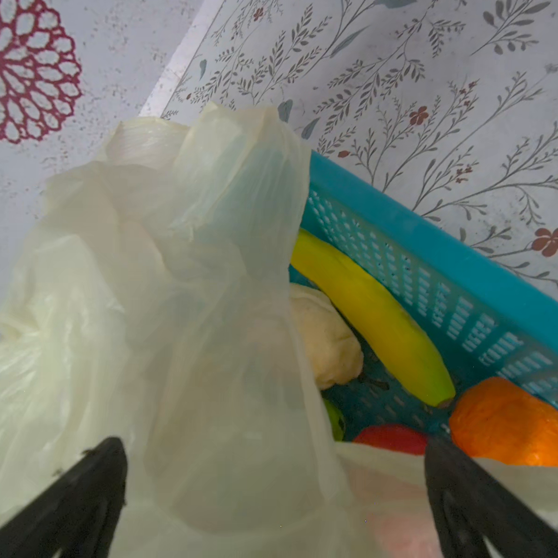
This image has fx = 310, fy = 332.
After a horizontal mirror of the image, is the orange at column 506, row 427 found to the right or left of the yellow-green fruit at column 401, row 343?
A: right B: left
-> B: left
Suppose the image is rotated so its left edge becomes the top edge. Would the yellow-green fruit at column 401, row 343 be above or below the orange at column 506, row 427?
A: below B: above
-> B: above
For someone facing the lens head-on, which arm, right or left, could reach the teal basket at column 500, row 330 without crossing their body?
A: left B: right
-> A: left
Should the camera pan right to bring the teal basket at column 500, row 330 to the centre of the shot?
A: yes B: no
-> A: yes
